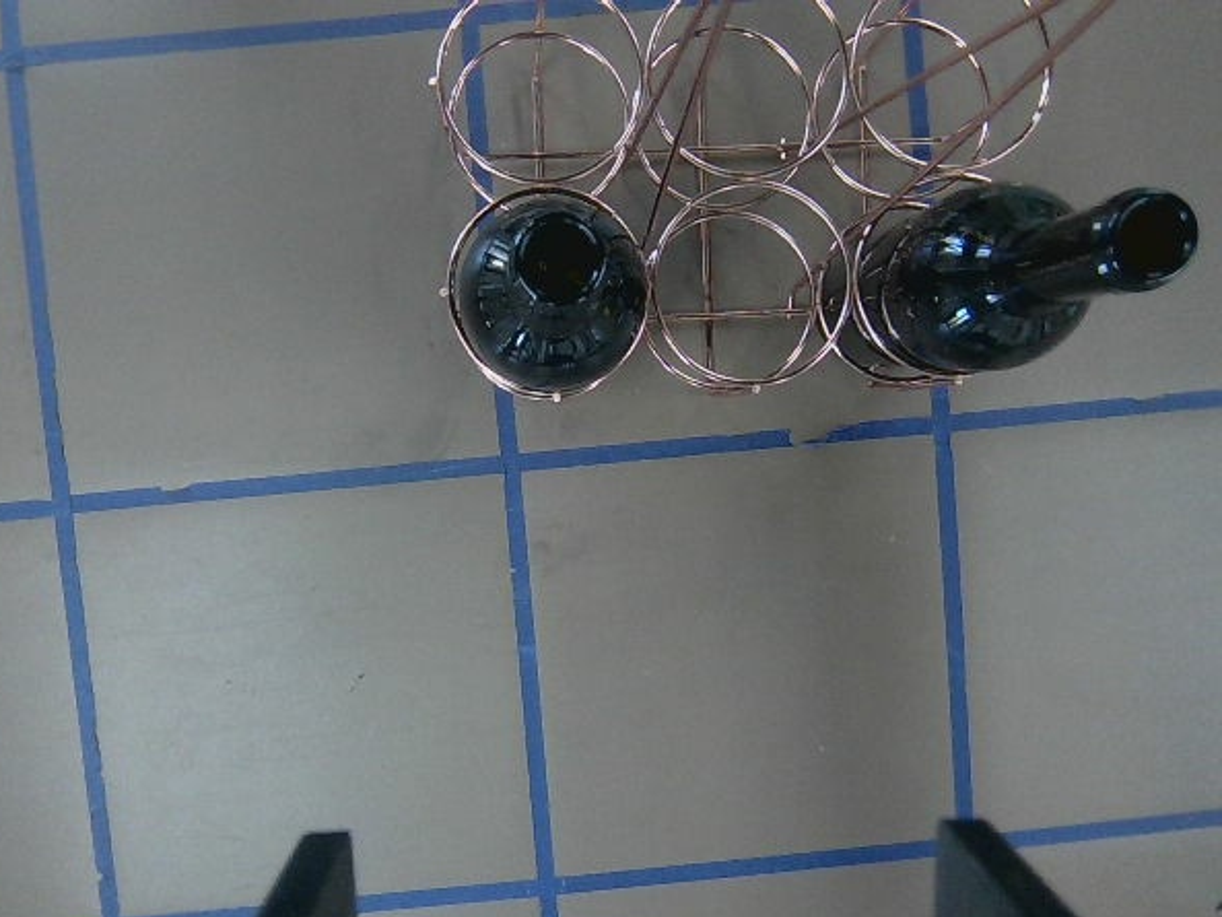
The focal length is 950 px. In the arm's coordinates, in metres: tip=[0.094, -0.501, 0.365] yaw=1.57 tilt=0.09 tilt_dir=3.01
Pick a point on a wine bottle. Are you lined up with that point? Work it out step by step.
Wine bottle: at (986, 279)
Where the gripper would land: (585, 594)
Error right in the picture ≈ 0.142 m
Error up in the picture ≈ 0.132 m
Picture right, in the arm's axes = (cos(yaw), sin(yaw)) = (cos(1.57), sin(1.57)) = (0.001, 1.000)
Picture up, in the arm's axes = (-sin(yaw), cos(yaw)) = (-1.000, 0.001)
Move = error right × picture right + error up × picture up = 0.142 × (0.001, 1.000) + 0.132 × (-1.000, 0.001) = (-0.132, 0.142) m
Goal = tip + move = (0.094, -0.501) + (-0.132, 0.142) = (-0.038, -0.359) m
Length of the move = √((-0.132)² + 0.142²) = 0.194 m
Lined up (within 0.02 m)? 0.194 ≥ 0.02, so no
